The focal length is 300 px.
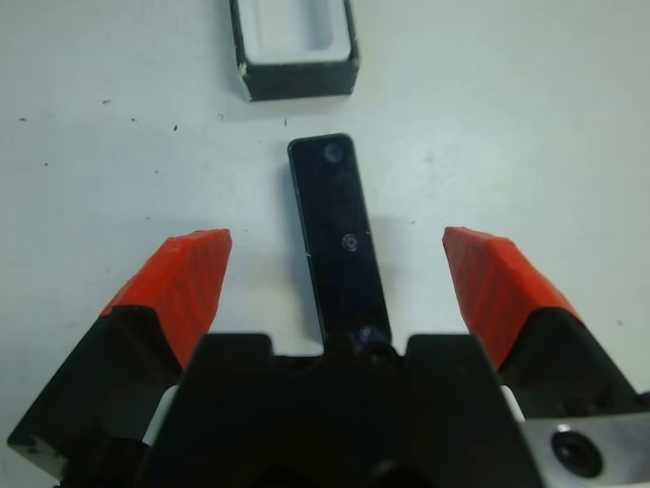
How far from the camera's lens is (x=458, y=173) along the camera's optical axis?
14.3cm

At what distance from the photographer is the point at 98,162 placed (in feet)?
0.403

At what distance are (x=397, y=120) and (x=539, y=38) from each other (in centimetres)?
9.3

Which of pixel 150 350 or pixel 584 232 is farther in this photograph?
pixel 584 232

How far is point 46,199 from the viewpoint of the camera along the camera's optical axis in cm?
11.9

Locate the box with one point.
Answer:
(294,49)

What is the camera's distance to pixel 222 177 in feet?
0.424

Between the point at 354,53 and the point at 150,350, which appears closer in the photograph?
the point at 150,350

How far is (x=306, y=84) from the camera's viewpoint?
12.6 cm

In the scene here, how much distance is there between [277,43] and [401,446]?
15.4cm

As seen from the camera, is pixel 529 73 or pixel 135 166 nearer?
pixel 135 166

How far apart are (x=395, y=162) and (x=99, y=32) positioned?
0.141m

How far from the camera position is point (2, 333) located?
11.4cm

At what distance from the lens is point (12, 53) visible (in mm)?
121

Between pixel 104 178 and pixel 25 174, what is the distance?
0.101ft

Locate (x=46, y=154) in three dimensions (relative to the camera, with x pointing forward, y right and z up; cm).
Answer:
(12.0, -11.7, 4.4)

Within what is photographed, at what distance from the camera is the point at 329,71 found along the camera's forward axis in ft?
0.393

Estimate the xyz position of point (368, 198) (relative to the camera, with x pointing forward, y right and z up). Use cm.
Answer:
(13.5, 1.5, 2.9)
